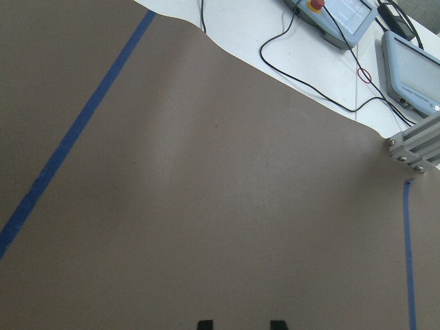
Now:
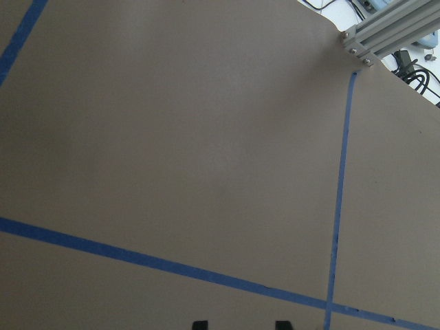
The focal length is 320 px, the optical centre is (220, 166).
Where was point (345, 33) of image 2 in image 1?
[390, 140]
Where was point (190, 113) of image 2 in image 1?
[226, 250]
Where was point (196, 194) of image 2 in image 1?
out of view
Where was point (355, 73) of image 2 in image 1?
[407, 182]
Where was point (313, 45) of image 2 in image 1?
[356, 156]
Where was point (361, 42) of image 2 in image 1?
[411, 150]
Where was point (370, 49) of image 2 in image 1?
[422, 157]
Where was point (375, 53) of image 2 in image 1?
[428, 160]
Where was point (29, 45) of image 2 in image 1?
[51, 190]
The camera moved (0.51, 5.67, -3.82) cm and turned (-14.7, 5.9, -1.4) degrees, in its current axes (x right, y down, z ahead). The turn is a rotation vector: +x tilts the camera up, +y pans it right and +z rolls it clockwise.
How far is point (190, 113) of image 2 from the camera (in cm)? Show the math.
Match in image 1: (226, 250)
Lens distortion: small
With the camera's turn undone = (226, 250) rotated by (14.7, -5.9, 1.4) degrees = (192, 166)
Shift in y = 166 − 113 = 53 px
Pixels from centre = 166 − 166 = 0 px
Depth = (focal length × move down − pixels from centre × move ahead) / shift = (320 × 5.67 − 0 × (-3.82)) / 53 = (1814.4 − 0) / 53 = 1814.4 / 53 = 34.2 cm
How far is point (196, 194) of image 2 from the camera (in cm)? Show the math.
Match in image 1: out of view, so can't triangulate
Depth by eye ≈ 32.6 cm
